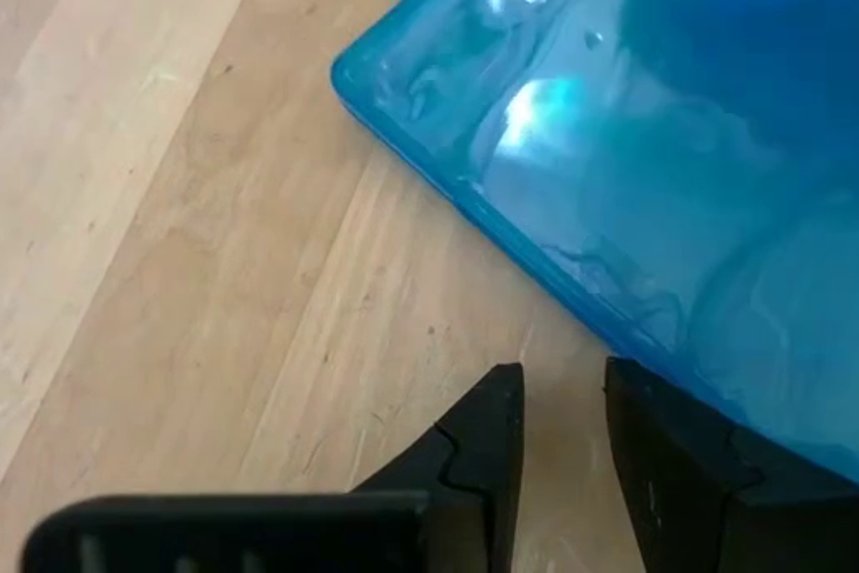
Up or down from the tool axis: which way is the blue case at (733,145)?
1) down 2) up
2) up
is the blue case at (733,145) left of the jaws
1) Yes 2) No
2) No
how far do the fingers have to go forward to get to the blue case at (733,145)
1.8 cm
